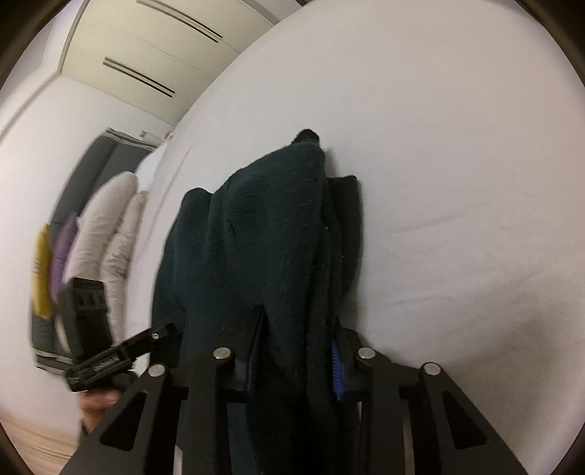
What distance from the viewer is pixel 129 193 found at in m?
0.839

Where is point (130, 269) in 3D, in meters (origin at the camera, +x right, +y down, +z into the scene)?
(-0.671, 0.073, 0.745)

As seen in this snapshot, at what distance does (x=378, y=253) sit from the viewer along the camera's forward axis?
0.111m

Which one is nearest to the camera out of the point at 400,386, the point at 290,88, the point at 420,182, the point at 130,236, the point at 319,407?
the point at 400,386

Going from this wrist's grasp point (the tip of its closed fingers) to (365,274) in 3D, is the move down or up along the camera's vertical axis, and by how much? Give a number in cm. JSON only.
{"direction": "up", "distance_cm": 2.5}

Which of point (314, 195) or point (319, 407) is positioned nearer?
point (319, 407)

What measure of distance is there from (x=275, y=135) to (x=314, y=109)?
54mm

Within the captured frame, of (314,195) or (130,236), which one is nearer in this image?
(314,195)

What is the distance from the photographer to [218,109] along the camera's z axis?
49.2cm

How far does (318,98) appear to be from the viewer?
194mm

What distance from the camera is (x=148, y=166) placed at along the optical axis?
46.41 inches

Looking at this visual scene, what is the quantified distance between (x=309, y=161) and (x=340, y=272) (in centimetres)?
7.1

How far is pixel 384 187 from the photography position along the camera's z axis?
0.118m

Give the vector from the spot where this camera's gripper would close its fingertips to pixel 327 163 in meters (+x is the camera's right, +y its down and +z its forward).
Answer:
(0.024, -0.101, 0.027)

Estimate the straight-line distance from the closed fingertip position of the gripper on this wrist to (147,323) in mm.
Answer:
420

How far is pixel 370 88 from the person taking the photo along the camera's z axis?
0.147m

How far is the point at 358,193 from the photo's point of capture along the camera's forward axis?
0.128 m

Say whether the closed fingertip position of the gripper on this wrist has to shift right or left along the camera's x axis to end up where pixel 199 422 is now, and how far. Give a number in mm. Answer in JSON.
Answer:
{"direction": "left", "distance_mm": 26}

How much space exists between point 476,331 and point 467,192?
0.065 meters

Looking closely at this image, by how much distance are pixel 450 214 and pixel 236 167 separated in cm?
24.9

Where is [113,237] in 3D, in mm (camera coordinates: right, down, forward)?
(-780, -62, 743)

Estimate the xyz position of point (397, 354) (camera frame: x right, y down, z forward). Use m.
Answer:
(0.048, 0.047, 0.088)

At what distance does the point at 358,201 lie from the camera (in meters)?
0.127

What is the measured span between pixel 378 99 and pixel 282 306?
165mm

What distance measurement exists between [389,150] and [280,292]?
0.107 meters

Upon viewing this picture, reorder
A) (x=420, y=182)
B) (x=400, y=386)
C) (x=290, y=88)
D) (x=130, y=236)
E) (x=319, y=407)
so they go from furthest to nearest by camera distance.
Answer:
1. (x=130, y=236)
2. (x=290, y=88)
3. (x=420, y=182)
4. (x=319, y=407)
5. (x=400, y=386)

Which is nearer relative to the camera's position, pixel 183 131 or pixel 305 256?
pixel 305 256
